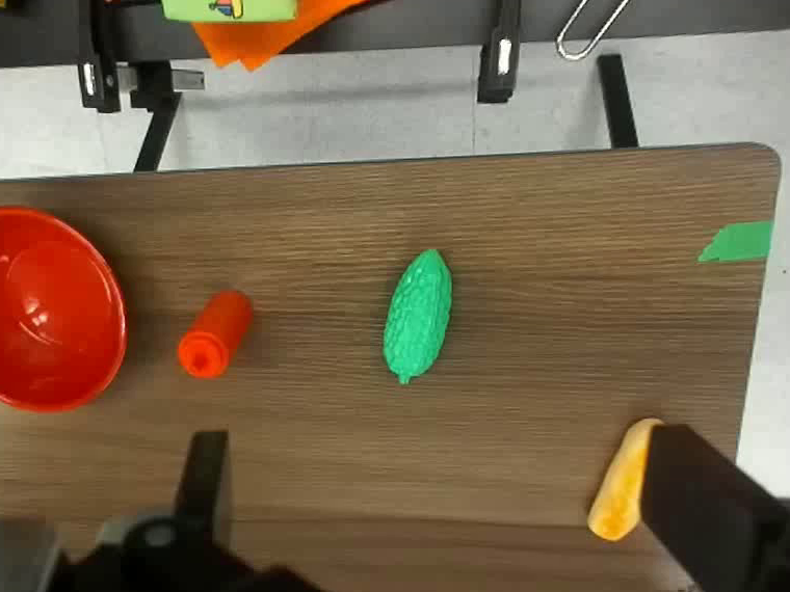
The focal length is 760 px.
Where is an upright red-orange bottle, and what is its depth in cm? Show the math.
Position in the image: (214, 332)
Edge pixels: (193, 321), (238, 346)
Span in pixels = sqrt((238 - 193)^2 + (346 - 321)^2) = 51 px
Real span: about 3.6 cm
Distance from the camera = focal length * real span / span in pixels = 760 * 3.6 / 51 = 53.6 cm
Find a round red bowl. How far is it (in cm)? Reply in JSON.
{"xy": [27, 308], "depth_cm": 61.2}
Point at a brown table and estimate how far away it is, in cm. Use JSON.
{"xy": [552, 208], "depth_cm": 52.4}
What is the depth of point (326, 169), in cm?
54.6
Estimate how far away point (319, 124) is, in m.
1.21
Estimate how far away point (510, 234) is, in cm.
53.6
